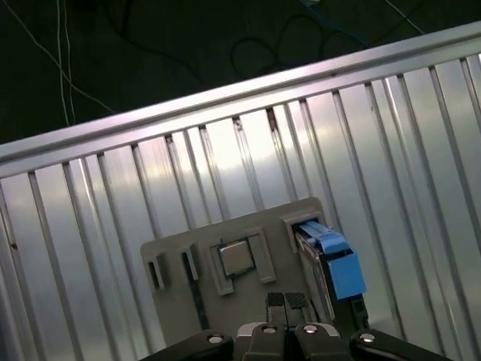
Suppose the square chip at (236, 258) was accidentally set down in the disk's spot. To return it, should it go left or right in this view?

left

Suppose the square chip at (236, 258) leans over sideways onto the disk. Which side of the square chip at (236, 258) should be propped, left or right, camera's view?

right

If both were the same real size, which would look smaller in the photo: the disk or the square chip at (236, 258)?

the square chip

